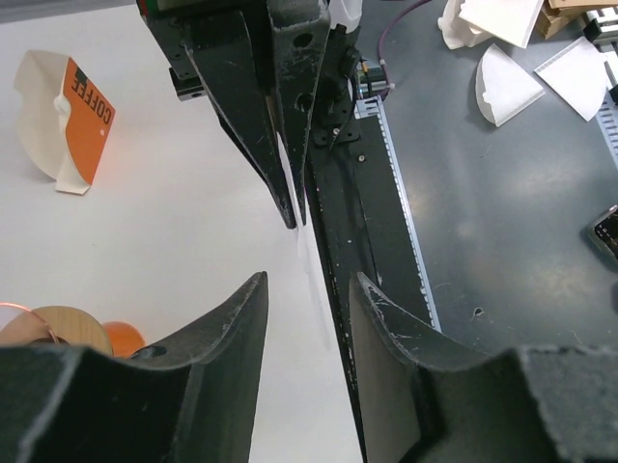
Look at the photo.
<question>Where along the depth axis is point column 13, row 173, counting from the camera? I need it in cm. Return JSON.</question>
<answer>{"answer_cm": 56.0}</answer>
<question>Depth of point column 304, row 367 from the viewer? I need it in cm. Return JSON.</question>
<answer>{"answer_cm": 49.9}</answer>
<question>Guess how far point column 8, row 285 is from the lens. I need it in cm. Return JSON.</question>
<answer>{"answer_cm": 51.9}</answer>
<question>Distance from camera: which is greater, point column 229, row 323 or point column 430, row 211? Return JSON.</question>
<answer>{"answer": "point column 430, row 211"}</answer>
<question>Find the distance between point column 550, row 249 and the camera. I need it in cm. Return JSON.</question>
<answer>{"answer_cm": 53.9}</answer>
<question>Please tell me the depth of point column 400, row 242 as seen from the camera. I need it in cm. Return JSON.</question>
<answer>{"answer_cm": 53.7}</answer>
